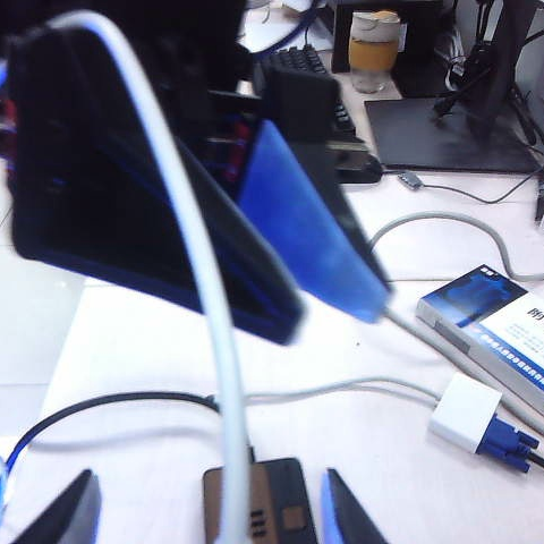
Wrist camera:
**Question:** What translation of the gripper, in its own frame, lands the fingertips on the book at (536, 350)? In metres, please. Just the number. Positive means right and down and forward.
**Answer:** (+0.247, +0.217, +0.295)

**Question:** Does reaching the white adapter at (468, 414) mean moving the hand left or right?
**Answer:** right

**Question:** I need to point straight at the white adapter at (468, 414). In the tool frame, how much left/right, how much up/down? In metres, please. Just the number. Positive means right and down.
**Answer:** (+0.173, +0.235)

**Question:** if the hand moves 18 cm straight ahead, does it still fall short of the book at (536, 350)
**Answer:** yes

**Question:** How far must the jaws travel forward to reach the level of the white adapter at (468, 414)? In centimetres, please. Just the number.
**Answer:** 23.7

